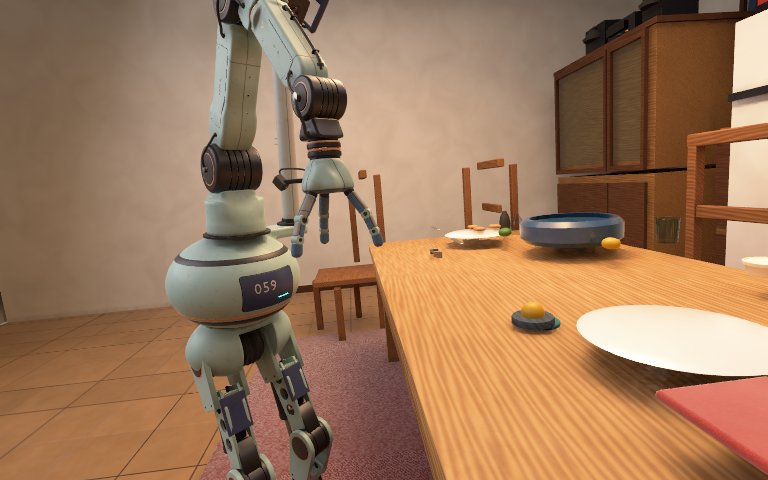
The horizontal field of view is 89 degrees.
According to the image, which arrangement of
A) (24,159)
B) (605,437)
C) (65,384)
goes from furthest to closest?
(24,159) → (65,384) → (605,437)

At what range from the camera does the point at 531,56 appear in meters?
4.128

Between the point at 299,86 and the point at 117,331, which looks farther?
the point at 117,331

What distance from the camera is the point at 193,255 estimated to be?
0.945m

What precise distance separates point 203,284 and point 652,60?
312.4cm

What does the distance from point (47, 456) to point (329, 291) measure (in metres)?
2.655

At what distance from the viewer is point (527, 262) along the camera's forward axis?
1.564 meters

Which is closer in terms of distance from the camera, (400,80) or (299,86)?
(299,86)

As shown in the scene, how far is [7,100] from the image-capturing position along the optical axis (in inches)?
147.83

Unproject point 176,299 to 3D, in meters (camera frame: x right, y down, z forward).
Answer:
(-0.492, 0.141, 0.925)

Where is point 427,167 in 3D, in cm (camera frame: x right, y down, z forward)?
(46.7, -77.8, 418.9)

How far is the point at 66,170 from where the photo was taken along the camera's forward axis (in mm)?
3884

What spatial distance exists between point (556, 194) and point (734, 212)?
2764 mm

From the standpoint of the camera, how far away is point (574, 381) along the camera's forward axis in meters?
0.661

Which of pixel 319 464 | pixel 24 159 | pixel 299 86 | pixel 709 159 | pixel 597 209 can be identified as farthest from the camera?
pixel 24 159

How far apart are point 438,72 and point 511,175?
5.523ft

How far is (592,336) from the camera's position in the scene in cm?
68.8

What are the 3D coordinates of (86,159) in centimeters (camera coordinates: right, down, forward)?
(-296.2, -80.1, 388.6)

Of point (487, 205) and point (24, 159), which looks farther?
point (24, 159)

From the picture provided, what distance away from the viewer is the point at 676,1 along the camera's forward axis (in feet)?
9.081

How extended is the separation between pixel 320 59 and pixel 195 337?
0.743 m

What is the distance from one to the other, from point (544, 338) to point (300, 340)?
2.289 metres

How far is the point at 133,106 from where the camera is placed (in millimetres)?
3858
